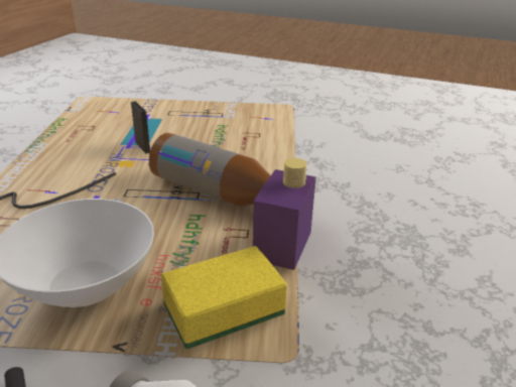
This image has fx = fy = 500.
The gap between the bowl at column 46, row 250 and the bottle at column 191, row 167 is 11.8 centimetres.
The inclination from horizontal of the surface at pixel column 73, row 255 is 45 degrees.
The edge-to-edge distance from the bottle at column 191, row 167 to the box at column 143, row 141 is 6.3 centimetres.
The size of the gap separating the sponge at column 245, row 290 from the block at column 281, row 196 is 2.1 centimetres.
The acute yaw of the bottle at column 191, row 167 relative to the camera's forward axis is 59 degrees.
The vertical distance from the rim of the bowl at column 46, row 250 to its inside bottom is 5.3 centimetres.
